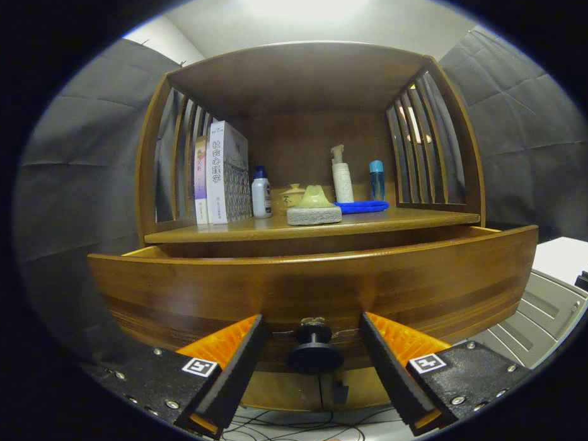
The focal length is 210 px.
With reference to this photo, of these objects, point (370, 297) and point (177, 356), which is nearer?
point (177, 356)

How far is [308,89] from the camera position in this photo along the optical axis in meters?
0.428

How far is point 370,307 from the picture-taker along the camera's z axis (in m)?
0.133

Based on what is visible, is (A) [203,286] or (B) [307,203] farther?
(B) [307,203]

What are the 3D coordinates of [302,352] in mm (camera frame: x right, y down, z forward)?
(3, 91, 100)

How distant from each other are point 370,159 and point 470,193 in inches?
14.55

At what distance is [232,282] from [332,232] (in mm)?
142

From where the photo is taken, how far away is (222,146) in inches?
14.91

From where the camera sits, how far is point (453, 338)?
12.7cm

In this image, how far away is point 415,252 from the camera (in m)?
0.128

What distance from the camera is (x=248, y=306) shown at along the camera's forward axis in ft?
0.454

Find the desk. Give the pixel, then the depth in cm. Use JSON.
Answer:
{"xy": [253, 232], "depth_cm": 25.3}

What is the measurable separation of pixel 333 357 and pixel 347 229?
0.559 ft

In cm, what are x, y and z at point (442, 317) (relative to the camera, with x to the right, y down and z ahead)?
(13.2, 9.9, 13.0)

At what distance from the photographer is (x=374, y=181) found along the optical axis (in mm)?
482

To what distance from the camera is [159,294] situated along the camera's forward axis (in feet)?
0.471

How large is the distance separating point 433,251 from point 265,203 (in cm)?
38.1

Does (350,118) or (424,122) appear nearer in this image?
(424,122)
